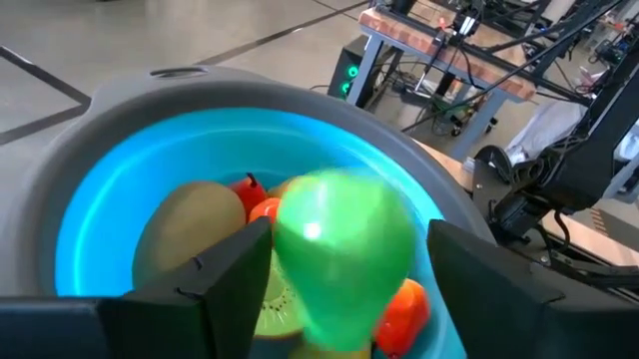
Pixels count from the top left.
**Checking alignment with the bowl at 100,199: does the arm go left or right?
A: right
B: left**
B

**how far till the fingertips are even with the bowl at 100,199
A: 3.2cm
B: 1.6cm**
A

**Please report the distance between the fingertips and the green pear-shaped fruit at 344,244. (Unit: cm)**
1.1cm

